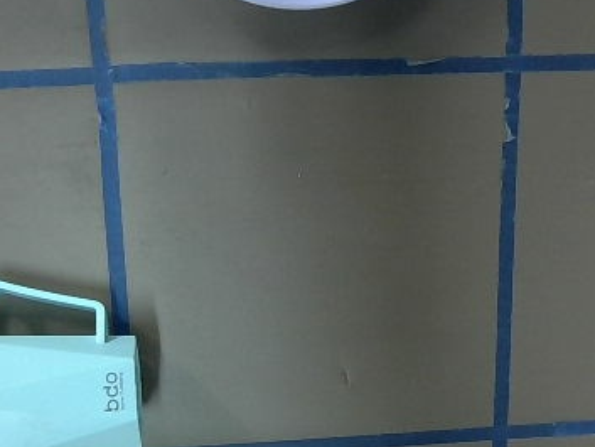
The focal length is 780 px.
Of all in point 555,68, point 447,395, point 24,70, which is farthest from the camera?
point 447,395

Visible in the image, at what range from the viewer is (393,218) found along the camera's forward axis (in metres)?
0.482

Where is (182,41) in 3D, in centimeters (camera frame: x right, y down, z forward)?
(-6.6, -10.4, 44.9)

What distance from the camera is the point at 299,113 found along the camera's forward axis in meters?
0.464

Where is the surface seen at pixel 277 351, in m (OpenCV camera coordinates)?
(-0.013, 0.081, 0.490)

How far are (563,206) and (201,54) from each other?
0.792 ft

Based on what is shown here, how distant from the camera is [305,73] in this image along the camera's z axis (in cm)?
46.0

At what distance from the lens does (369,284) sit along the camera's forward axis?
0.488 meters

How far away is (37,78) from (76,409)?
186 millimetres

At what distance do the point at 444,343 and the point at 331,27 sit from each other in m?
0.209

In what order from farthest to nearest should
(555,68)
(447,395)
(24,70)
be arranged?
(447,395)
(555,68)
(24,70)

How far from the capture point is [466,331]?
500mm

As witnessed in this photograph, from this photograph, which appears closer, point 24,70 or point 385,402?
point 24,70

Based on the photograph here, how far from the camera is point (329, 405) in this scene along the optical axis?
50.0 cm

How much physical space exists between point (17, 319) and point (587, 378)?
36.6cm

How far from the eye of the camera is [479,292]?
497 mm

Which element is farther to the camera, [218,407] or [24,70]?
[218,407]

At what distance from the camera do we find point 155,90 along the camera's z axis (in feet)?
1.486

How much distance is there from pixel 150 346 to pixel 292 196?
12.8 cm

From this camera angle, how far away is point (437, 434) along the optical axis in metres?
0.511

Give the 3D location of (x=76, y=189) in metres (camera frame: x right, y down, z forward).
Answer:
(-0.130, -0.020, 0.459)

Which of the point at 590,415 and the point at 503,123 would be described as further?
the point at 590,415

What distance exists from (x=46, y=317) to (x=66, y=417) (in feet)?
0.261
